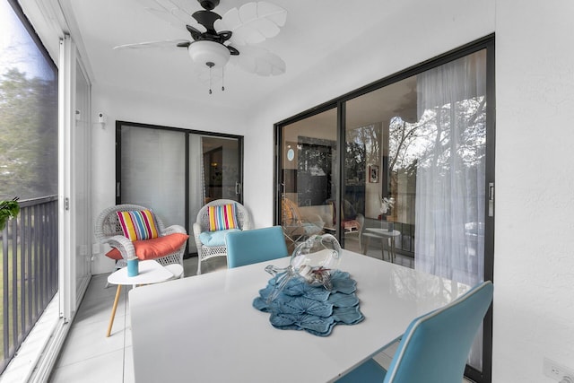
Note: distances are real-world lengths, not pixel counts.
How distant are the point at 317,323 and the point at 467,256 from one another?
1344 mm

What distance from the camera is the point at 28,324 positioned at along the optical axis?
6.38 ft

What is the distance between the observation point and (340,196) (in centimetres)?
277

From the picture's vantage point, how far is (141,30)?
224 cm

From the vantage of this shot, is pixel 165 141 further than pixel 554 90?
Yes

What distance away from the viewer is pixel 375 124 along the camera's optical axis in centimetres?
236

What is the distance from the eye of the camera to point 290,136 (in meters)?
3.62

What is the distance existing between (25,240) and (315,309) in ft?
7.39

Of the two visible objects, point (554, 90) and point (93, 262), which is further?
point (93, 262)

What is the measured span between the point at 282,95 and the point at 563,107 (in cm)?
287

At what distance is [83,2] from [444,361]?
290 centimetres

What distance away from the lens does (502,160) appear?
57.4 inches

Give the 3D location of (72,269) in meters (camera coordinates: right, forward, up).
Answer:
(-1.78, 2.16, -0.65)

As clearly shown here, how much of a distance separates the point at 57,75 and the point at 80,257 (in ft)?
5.89

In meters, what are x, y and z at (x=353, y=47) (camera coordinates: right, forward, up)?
(0.62, 2.42, 1.34)

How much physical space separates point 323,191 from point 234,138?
7.35 ft

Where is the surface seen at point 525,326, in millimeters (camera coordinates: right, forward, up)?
(1247, 1367, -704)

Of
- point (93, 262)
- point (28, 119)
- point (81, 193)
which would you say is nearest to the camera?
point (28, 119)

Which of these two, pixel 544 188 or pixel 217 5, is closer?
pixel 544 188

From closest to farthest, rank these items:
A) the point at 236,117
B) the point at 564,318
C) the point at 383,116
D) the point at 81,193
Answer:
the point at 564,318, the point at 383,116, the point at 81,193, the point at 236,117

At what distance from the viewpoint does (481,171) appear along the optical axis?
5.32ft

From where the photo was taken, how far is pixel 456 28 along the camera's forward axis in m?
1.68

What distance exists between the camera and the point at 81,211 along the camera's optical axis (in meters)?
2.82
